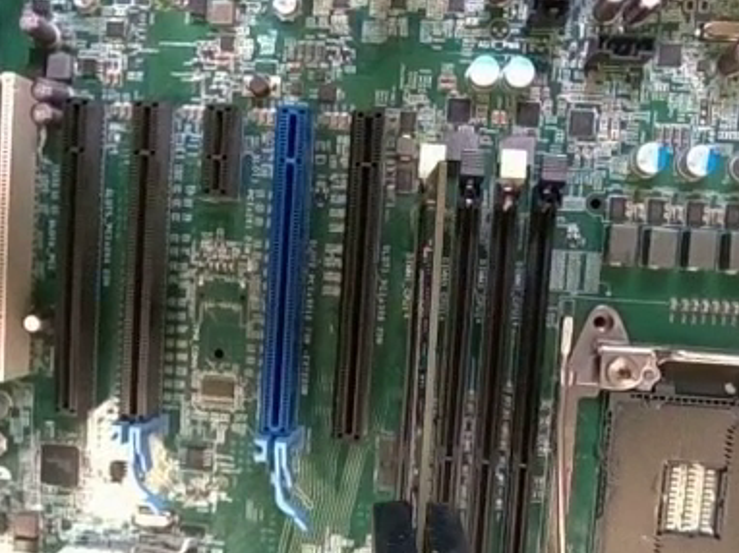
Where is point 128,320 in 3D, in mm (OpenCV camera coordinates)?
(-66, 12, 207)

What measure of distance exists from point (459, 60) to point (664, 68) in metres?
0.05

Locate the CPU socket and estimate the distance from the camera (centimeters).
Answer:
[695, 478], 20.7 centimeters

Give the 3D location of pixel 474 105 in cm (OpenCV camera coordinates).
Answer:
(2.9, -4.6, 21.0)

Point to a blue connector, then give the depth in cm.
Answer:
(289, 265), 20.4 cm

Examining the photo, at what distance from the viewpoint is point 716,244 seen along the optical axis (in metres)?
0.20

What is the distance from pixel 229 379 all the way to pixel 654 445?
120 millimetres

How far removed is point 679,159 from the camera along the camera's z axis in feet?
0.67

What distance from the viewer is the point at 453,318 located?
0.21 metres

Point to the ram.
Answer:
(428, 341)

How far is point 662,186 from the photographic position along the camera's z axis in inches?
8.14

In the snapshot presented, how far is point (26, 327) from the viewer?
209 millimetres

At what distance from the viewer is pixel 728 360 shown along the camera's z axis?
201 mm

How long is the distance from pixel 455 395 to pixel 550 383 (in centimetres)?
2.6

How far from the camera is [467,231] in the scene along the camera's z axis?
0.21 m

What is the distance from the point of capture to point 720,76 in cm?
20.5

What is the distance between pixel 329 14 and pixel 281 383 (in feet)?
0.34
